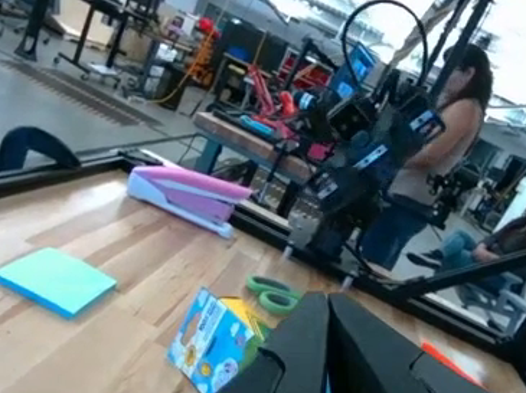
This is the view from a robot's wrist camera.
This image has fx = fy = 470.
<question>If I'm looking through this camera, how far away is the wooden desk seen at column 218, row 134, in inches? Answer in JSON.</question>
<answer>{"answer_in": 74.1}</answer>
